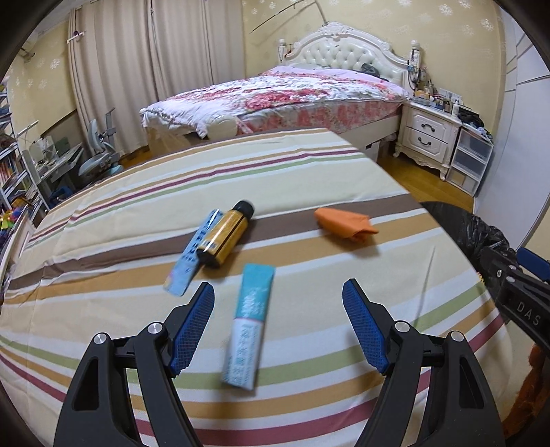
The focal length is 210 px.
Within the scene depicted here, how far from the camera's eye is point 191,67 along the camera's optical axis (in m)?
2.022

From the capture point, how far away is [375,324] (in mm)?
75

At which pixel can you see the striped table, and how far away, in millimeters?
(309, 165), 279 millimeters

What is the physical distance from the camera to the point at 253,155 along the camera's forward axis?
31.5cm

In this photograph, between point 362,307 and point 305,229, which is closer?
point 362,307

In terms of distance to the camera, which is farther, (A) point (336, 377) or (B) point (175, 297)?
(B) point (175, 297)

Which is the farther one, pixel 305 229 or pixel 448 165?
pixel 448 165

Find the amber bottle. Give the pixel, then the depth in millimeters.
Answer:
(228, 234), 170 millimeters

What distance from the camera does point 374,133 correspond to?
1241mm

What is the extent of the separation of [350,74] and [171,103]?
151.5 cm

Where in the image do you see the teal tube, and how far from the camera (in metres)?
(249, 326), 0.124 metres

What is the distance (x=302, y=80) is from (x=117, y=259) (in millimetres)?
1716

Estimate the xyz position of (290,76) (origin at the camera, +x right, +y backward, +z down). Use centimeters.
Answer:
(13.0, -175.0, -159.3)

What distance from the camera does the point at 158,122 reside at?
0.998m

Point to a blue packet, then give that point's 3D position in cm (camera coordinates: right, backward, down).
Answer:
(193, 254), at (-7.4, -17.2, 2.0)

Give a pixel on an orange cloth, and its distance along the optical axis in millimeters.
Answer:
(345, 222), 169 millimeters

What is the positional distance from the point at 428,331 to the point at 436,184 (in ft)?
5.779

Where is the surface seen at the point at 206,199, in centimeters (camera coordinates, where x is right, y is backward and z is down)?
(-8.5, -24.1, -3.7)

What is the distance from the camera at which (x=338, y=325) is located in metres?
0.128

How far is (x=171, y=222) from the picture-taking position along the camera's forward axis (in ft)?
0.713

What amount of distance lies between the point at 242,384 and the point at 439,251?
0.198 metres

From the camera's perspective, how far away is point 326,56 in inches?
69.86
